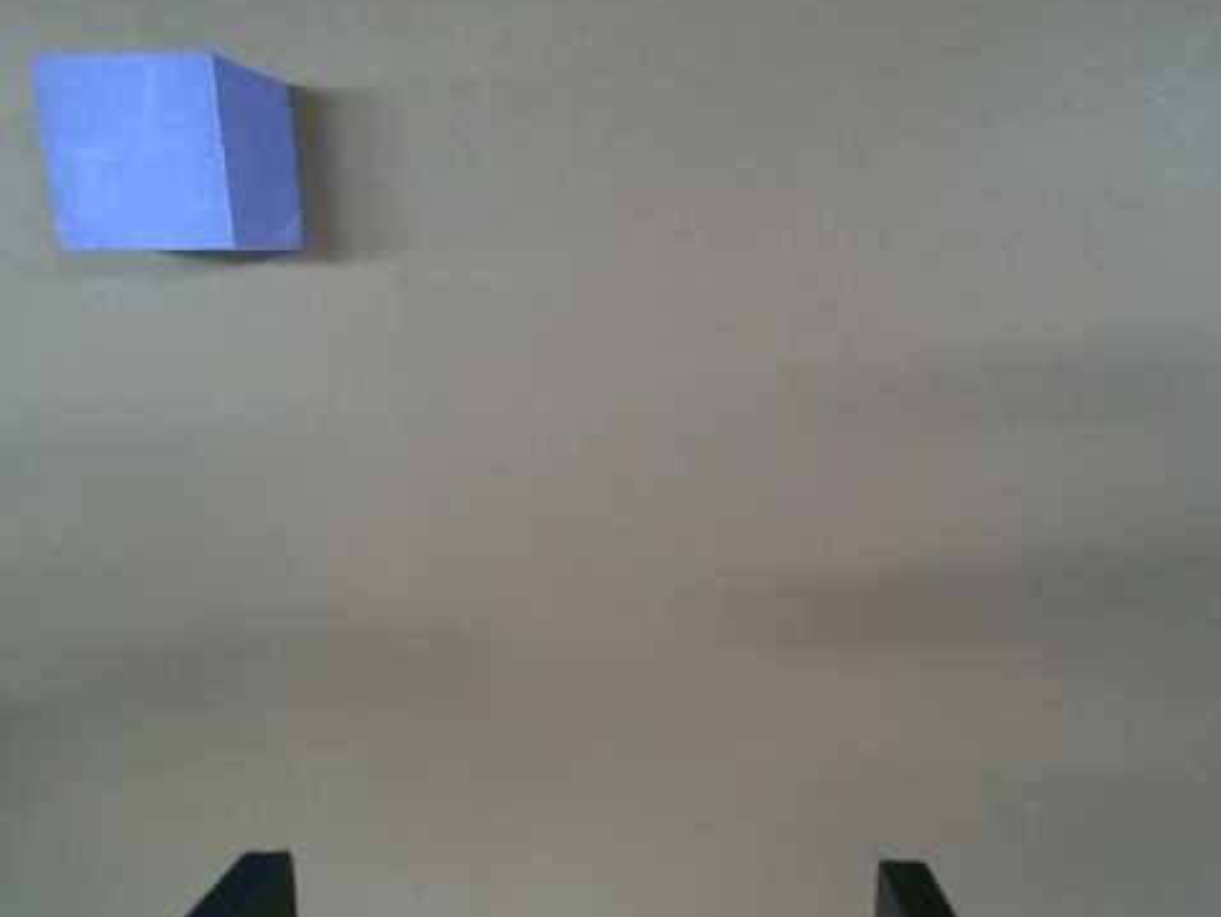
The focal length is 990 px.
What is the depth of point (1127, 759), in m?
0.431
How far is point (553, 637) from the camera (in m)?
0.422
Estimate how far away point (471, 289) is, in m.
0.385
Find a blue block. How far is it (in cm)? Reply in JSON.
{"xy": [169, 146], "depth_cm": 31.7}
